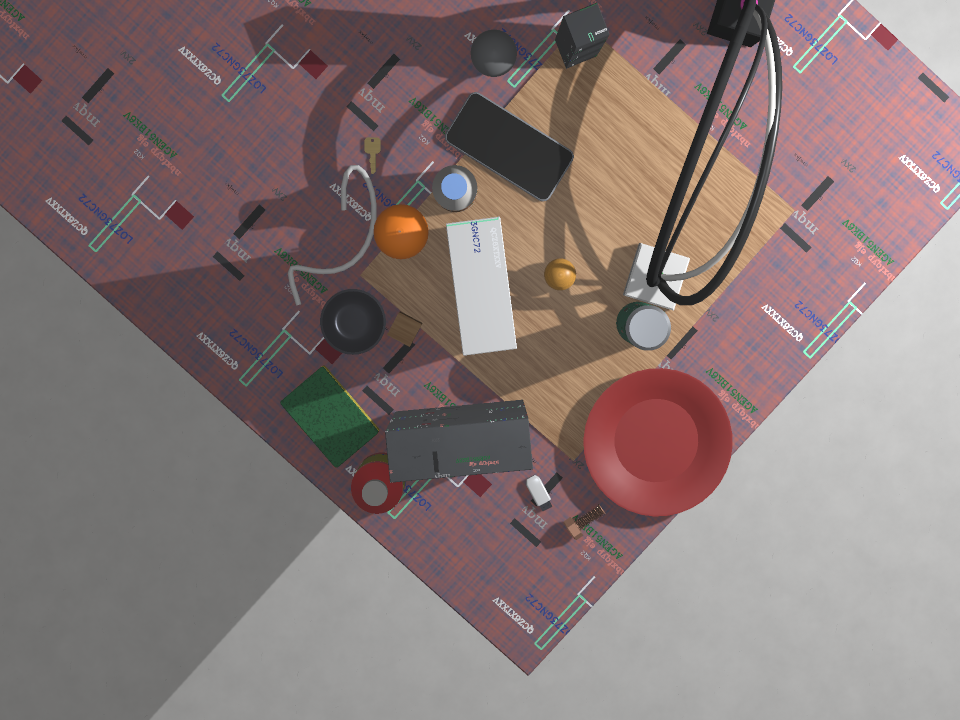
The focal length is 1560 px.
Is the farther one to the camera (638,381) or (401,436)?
(638,381)

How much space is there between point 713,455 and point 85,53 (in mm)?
925

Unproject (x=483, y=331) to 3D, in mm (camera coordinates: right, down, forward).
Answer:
(4, -32, 1735)

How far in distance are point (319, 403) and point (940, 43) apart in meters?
1.487

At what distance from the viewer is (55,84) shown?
6.330 ft

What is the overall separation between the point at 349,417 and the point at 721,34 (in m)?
0.653

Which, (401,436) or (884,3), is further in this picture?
(884,3)

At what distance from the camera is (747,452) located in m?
2.859

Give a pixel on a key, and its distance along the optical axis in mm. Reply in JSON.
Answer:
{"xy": [372, 150], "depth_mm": 1932}

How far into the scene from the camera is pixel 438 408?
76.39 inches

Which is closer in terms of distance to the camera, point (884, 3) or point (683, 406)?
point (683, 406)

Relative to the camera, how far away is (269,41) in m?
1.926

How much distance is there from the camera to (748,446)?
2.858 m

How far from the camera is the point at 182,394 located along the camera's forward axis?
2.851 m

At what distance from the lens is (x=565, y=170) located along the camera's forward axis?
192.6 centimetres

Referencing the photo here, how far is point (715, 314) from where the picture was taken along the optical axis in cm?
195.0

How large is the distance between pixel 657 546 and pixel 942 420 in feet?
1.870

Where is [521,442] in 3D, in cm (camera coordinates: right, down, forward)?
(4.6, 9.2, 174.0)
